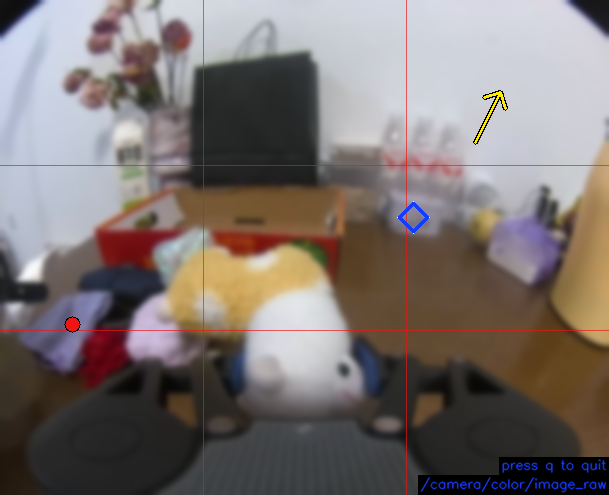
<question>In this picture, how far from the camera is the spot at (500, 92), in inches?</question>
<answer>16.8 inches</answer>
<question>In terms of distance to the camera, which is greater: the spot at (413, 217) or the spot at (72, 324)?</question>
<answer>The spot at (413, 217)</answer>
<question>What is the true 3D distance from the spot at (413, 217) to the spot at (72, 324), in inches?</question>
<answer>20.8 inches</answer>
